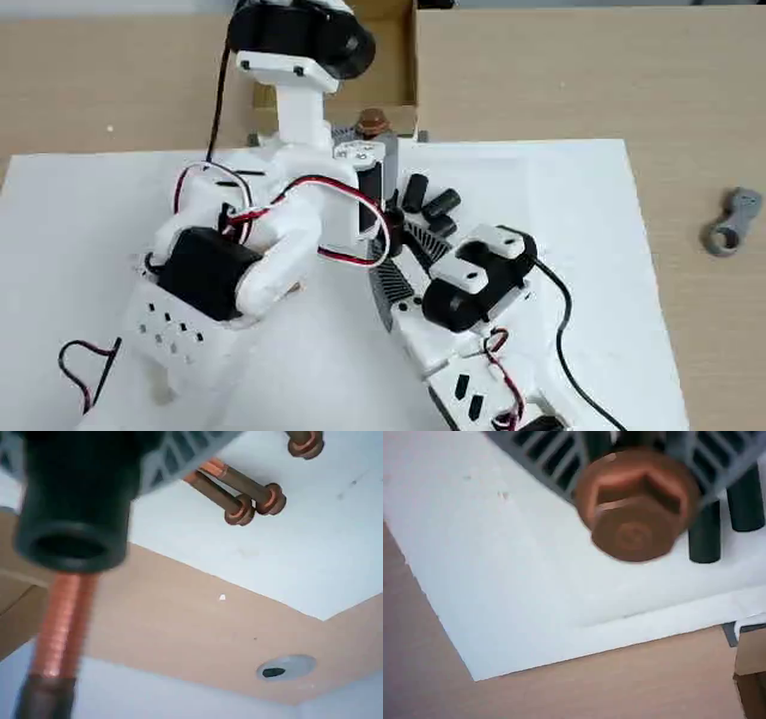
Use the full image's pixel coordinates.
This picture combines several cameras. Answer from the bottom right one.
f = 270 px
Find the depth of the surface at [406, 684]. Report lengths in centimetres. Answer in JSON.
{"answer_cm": 25.3}

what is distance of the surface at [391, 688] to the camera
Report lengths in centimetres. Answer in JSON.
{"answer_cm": 25.6}

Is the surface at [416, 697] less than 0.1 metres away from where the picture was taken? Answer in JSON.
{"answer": false}

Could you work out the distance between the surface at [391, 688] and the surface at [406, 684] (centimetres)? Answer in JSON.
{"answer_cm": 1.7}

